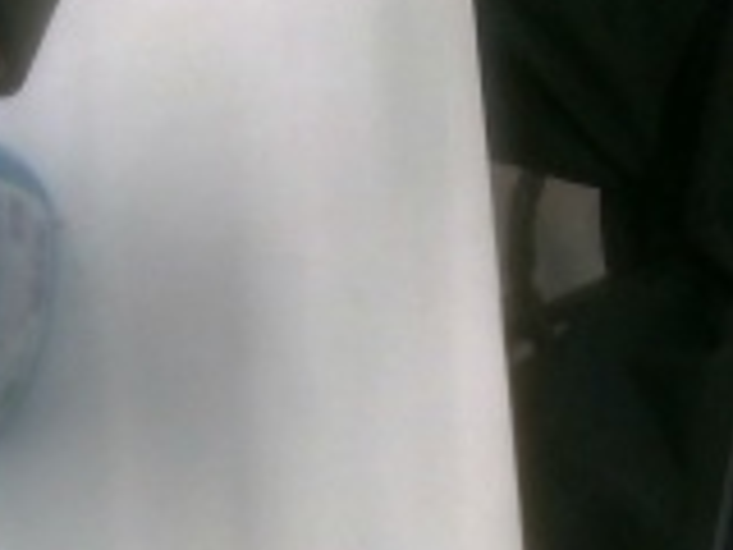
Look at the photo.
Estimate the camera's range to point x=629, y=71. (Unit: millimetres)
That's 436 millimetres.
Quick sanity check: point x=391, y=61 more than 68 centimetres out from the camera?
No.
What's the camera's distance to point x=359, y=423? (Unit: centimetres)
It's 28.3 centimetres away.
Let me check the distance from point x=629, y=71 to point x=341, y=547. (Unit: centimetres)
The distance is about 25.1 centimetres.
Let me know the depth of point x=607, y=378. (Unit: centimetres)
43.6 centimetres or so.
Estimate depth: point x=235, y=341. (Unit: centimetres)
About 27.9 centimetres from the camera.
